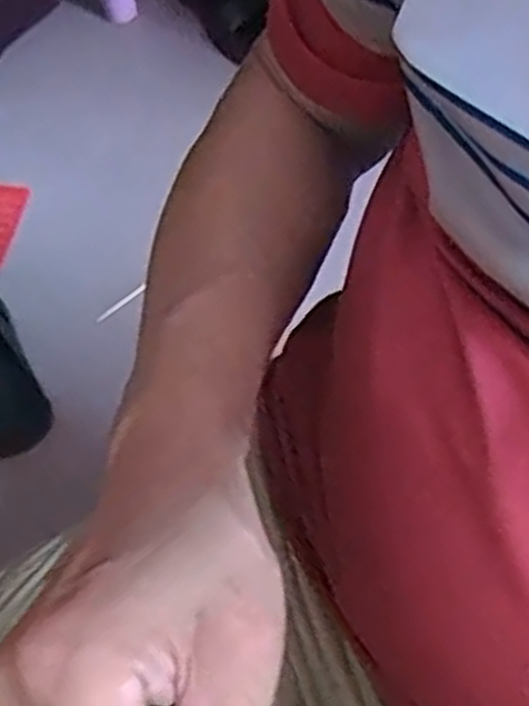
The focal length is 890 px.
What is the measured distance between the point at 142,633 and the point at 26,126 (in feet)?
3.172

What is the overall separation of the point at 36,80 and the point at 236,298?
888 millimetres

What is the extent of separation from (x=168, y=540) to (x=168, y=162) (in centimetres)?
101.1

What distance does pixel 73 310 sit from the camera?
3.618ft

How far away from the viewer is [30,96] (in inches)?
43.57

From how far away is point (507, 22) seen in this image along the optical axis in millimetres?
254

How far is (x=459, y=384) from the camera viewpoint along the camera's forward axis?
300 millimetres

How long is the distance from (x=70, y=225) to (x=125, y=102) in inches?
7.37

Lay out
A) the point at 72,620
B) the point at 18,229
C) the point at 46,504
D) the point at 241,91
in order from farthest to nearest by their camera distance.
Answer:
the point at 18,229, the point at 46,504, the point at 241,91, the point at 72,620

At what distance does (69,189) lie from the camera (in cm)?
111.3

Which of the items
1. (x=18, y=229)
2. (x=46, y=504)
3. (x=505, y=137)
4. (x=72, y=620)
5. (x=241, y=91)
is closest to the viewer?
(x=72, y=620)

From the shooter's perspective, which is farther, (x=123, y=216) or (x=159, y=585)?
(x=123, y=216)

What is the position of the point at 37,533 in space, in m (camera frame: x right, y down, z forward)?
(-0.220, 0.174, 0.890)

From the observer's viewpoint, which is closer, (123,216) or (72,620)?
(72,620)

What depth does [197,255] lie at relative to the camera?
352 mm

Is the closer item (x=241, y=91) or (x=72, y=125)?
(x=241, y=91)

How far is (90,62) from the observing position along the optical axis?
44.90 inches

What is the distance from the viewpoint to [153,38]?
1.193 metres

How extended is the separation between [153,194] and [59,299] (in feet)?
0.653

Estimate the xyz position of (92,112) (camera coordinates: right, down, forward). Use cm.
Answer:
(-22.0, -30.9, 113.2)

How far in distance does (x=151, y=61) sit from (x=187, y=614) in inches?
42.20

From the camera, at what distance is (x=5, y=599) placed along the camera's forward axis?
53.0 cm

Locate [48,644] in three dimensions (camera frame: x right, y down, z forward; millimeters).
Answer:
(-52, 70, 223)
